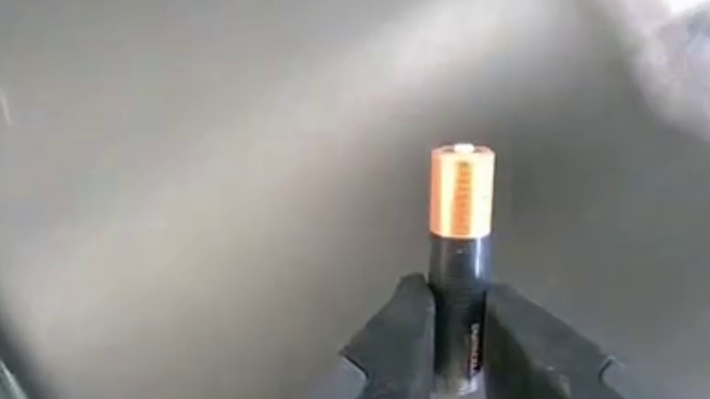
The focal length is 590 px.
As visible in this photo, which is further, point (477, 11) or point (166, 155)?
point (166, 155)

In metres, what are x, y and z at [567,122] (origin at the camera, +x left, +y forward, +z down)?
(-0.078, 0.212, -0.028)

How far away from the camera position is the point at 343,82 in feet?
0.741

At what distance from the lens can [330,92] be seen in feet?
0.746

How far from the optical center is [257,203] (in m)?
0.241

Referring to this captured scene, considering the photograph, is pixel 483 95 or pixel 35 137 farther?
pixel 35 137

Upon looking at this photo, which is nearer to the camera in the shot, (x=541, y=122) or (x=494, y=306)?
(x=494, y=306)

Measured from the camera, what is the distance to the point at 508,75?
0.699 feet

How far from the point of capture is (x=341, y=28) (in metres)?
0.222

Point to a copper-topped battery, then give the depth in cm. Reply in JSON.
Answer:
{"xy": [459, 250], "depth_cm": 9.4}

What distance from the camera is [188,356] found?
0.852 feet

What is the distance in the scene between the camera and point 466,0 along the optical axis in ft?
0.694

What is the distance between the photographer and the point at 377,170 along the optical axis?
22.9 cm

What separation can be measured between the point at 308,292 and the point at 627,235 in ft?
0.417

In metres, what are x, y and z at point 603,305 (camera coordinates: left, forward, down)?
(-0.096, 0.220, 0.041)

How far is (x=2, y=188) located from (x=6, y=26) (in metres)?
0.067

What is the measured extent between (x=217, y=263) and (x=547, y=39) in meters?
0.157

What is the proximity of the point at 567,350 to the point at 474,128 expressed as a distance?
153mm
